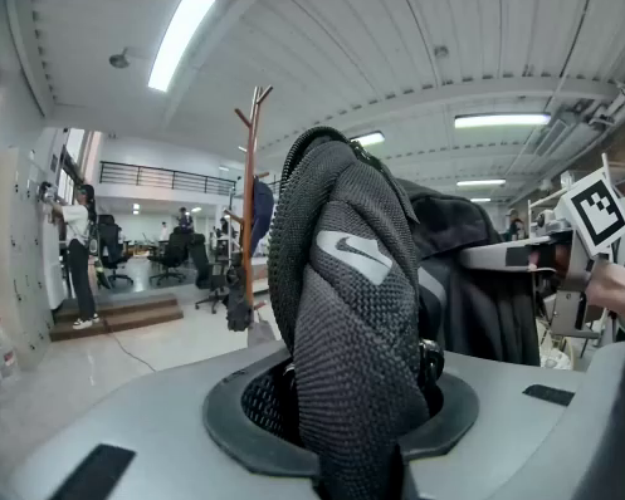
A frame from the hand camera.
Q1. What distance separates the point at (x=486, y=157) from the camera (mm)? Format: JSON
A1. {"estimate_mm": 2717}

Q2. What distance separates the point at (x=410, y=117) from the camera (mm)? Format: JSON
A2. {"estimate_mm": 2145}

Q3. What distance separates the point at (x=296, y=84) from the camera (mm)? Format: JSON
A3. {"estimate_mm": 1810}

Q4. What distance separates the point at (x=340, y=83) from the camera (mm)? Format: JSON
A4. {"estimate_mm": 1748}

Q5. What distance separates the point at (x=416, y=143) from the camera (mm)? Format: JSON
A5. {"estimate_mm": 2934}

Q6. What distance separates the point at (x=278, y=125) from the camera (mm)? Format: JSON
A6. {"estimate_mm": 2695}

